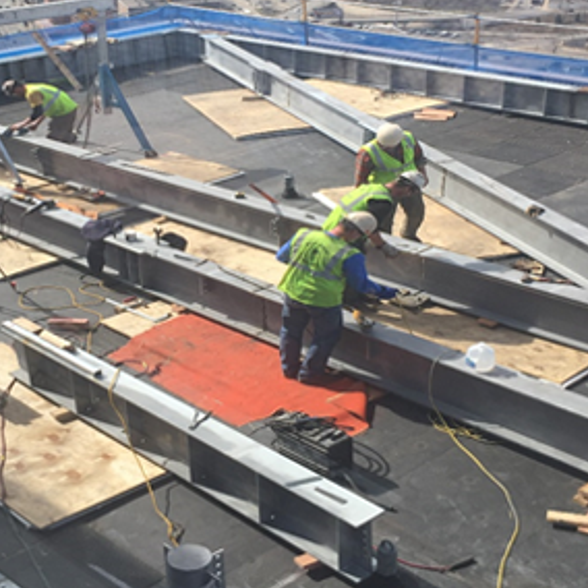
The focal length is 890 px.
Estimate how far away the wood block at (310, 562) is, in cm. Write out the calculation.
Endpoints: (295, 556), (318, 569)
Physical span ≈ 16.7 cm
Apparent span = √((318 - 295)² + (569 - 556)²) = 26 px
Distance = focal length · physical span / apparent span = 890 · 16.7 / 26 = 571.7 cm
